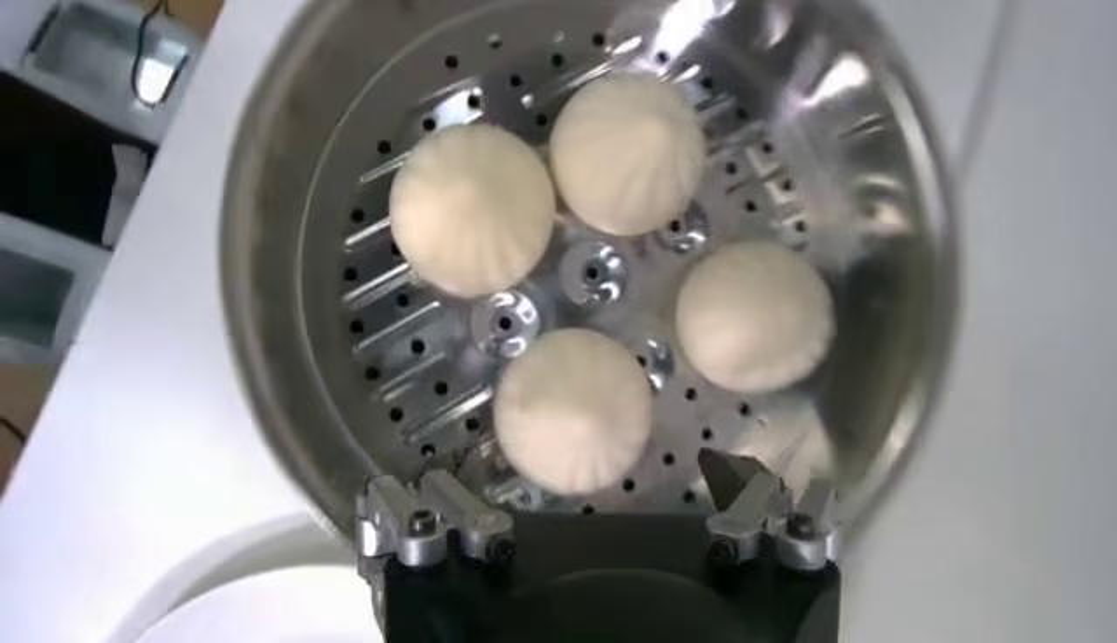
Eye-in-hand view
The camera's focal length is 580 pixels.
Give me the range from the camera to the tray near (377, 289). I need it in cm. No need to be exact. 28
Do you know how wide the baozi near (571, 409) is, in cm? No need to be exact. 7
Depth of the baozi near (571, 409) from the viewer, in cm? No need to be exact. 25
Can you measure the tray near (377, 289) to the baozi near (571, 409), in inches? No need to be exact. 4
